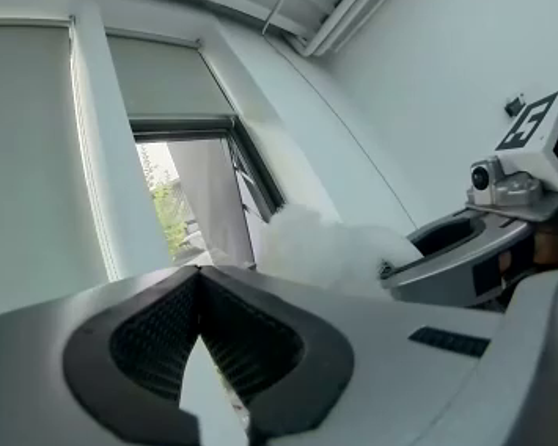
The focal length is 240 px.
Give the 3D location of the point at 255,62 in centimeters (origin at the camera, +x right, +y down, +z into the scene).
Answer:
(-8.6, -93.4, 119.5)

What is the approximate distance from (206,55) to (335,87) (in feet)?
4.221

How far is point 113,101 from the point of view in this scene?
0.504 m

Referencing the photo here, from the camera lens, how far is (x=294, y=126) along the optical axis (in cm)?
112.4

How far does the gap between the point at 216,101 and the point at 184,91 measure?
7.46 inches

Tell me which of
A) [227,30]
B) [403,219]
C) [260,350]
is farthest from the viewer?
[403,219]

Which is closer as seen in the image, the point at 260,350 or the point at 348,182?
the point at 260,350

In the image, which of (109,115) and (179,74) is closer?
(109,115)

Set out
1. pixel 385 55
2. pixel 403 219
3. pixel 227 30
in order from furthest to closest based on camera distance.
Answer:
pixel 385 55
pixel 403 219
pixel 227 30

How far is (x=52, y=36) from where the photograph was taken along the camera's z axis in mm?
510

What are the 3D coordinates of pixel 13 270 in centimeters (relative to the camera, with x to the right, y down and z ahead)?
(-62.5, 18.0, 37.0)

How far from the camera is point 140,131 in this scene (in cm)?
82.3

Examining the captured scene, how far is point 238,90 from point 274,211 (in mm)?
687

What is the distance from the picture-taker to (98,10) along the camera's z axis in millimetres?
538

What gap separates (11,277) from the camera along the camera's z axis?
36.5 cm

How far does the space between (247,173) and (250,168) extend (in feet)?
0.111

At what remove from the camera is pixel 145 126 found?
82.1cm

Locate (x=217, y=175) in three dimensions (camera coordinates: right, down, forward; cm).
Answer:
(-34.9, -27.3, 134.0)

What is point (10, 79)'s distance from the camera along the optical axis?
378 mm

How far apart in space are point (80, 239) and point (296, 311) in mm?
689

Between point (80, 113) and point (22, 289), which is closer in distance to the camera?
point (22, 289)

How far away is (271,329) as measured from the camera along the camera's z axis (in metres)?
0.081

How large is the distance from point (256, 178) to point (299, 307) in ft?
3.765
